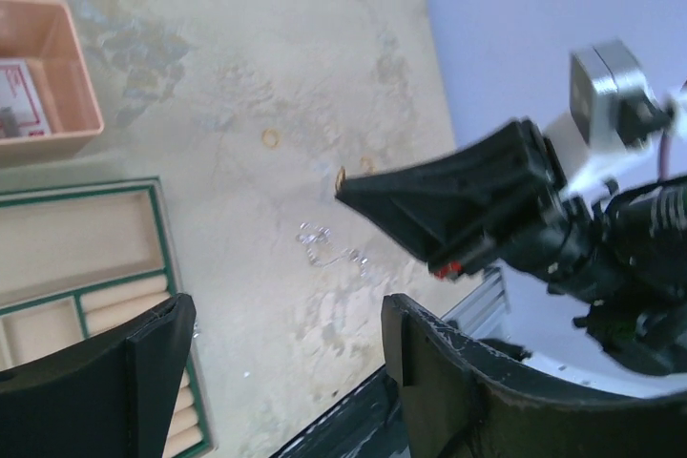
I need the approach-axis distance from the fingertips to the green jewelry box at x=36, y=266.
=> about 88 millimeters
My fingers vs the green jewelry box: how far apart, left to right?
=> left 181 millimeters
